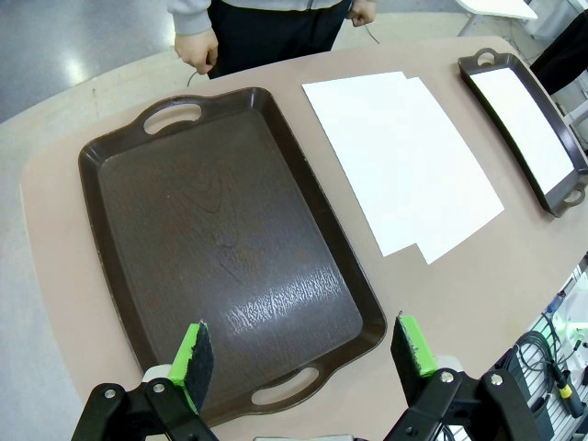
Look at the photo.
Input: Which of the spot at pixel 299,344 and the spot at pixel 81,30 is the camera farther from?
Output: Looks like the spot at pixel 81,30.
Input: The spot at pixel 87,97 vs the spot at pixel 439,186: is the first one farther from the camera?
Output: Yes
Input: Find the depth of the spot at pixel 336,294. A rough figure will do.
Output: Maybe 407 millimeters.
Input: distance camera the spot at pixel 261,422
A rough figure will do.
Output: Roughly 348 millimeters.
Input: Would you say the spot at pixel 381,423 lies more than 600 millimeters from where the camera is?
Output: No
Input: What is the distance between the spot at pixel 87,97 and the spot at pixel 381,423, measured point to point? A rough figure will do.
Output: Just about 1759 millimeters.
